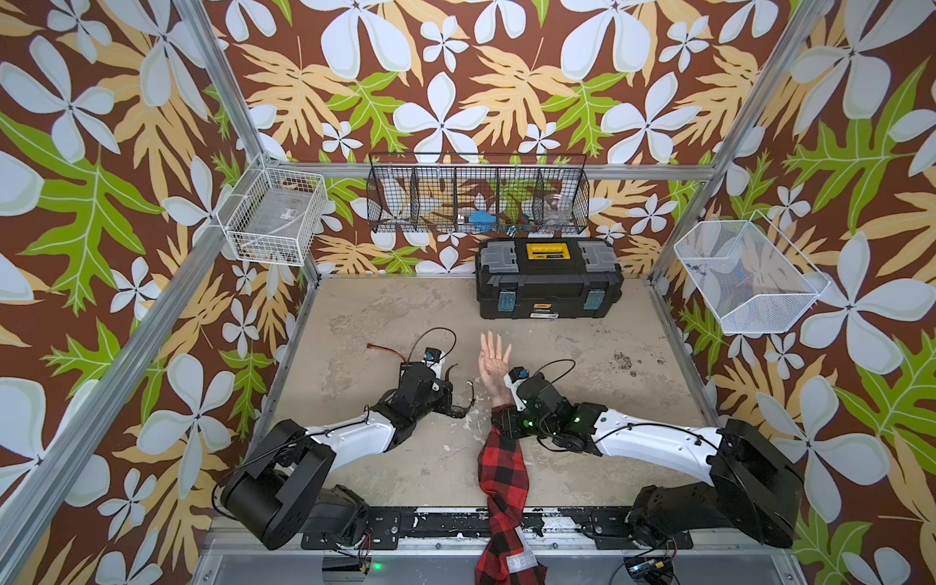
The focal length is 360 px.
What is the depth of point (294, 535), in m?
0.456
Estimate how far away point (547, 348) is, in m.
1.061
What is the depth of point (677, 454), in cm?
48.7
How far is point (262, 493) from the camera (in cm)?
43.8
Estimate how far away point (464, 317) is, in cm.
111.8
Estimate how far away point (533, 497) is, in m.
0.800
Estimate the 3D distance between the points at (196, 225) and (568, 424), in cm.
82.1
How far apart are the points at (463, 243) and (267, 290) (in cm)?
59.5
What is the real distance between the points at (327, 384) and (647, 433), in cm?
79.0
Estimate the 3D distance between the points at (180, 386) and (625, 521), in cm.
93.3
